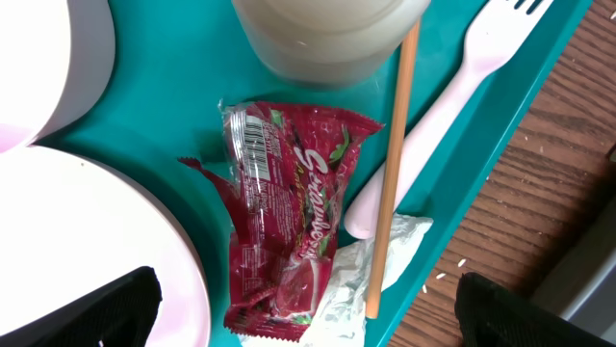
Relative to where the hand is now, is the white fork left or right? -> Right
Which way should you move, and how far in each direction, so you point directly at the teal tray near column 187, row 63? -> Left: 2.4 inches / up: 2.1 inches
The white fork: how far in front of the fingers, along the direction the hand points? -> ~3.6 inches
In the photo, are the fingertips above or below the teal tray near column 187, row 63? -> Below
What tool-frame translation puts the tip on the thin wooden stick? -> Right: 1.8 inches / up: 1.5 inches / forward: 3.1 inches
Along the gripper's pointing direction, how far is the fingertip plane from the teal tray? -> ~3.8 inches
